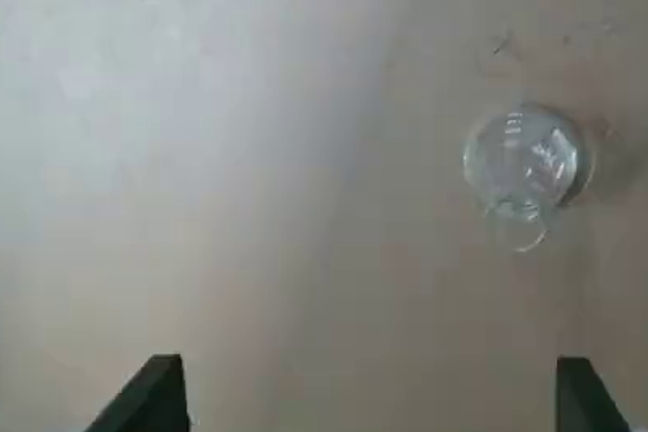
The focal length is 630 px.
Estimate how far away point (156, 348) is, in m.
0.599
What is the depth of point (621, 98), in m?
0.465
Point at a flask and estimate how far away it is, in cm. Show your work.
Position in the image: (527, 163)
Endpoints: (481, 203), (582, 132)
Size in the image = sqrt((582 - 481)**2 + (203 - 132)**2) = 123 px
True size ~ 9.6 cm
Depth = focal length * true size / size in the image = 630 * 9.6 / 123 = 49.2 cm
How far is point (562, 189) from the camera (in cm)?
48.1
